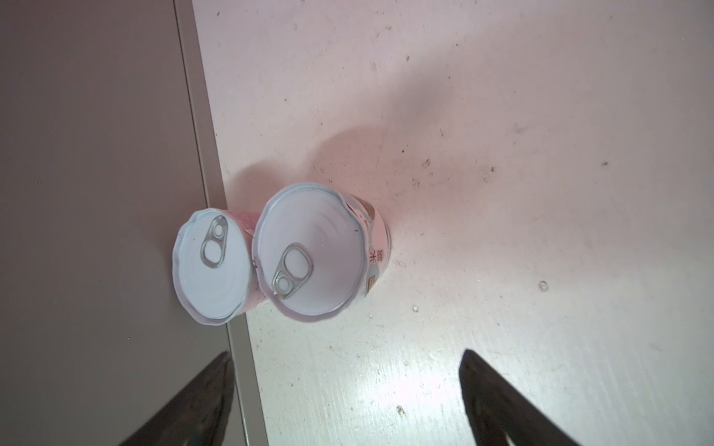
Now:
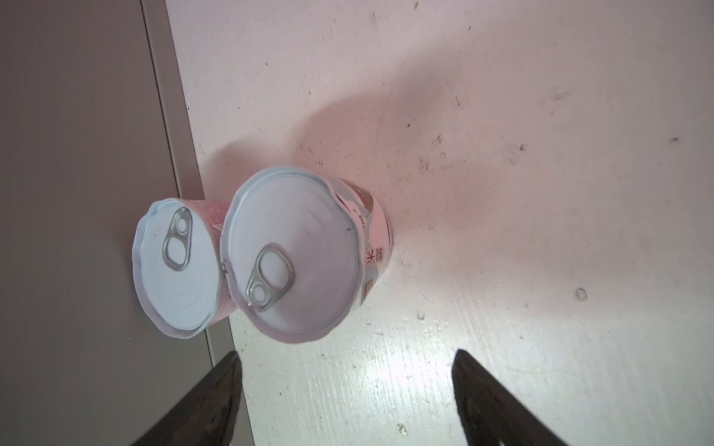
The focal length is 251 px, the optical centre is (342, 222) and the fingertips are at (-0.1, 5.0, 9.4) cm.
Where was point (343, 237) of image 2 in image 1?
[352, 236]
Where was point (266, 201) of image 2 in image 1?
[290, 210]
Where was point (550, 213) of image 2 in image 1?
[516, 221]
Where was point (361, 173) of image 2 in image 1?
[364, 189]
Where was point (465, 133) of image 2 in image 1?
[448, 158]
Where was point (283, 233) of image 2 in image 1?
[304, 235]
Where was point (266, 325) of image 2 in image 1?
[288, 310]
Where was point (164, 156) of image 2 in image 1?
[196, 175]
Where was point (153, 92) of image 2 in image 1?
[189, 121]
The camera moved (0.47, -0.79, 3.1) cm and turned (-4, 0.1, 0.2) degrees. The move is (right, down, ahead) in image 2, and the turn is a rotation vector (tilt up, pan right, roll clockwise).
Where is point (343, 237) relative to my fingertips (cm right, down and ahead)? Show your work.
In image 1: (352, 236)
Lens distortion: small
Corrected for the turn = (352, 236) rotated by (4, -0.1, -0.2) degrees = (352, 218)
Parallax in y = 218 − 237 = -19 px
Pixels from centre = 218 − 222 = -4 px
Depth = (focal length × move down − pixels from centre × move ahead) ÷ parallax = (251 × (-0.79) − (-4) × 3.1) ÷ (-19) = (-198.29 − (-12.4)) ÷ (-19) = -185.89 ÷ (-19) = 9.8 cm
Right of the camera = (x − centre x) × depth ÷ focal length = (343 − 342) × 9.8 ÷ 251 = 0.0 cm
Down from the camera = (y − centre y) × depth ÷ focal length = (237 − 222) × 9.8 ÷ 251 = 0.6 cm
Offset = (right, down, depth) − fingertips = (0.0, 0.6, 9.8) − (-0.1, 5.0, 9.4) = (0.1, -4.4, 0.4) cm
Between the fingers? no
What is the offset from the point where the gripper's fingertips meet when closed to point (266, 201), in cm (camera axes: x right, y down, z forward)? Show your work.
In image 1: (290, 210)
Lens distortion: small
Corrected for the turn = (290, 210) rotated by (4, -0.1, -0.2) degrees = (289, 193)
Parallax in x = 289 − 266 = 23 px
Pixels from centre = 289 − 342 = -53 px
Depth = (focal length × move right − pixels from centre × move ahead) ÷ parallax = (251 × 0.47 − (-53) × 3.1) ÷ 23 = (117.97 − (-164.3)) ÷ 23 = 282.27 ÷ 23 = 12.3 cm
Right of the camera = (x − centre x) × depth ÷ focal length = (266 − 342) × 12.3 ÷ 251 = -3.7 cm
Down from the camera = (y − centre y) × depth ÷ focal length = (201 − 222) × 12.3 ÷ 251 = -1.0 cm
Offset = (right, down, depth) − fingertips = (-3.7, -1.0, 12.3) − (-0.1, 5.0, 9.4) = (-3.6, -6.0, 2.9) cm
Between the fingers? no
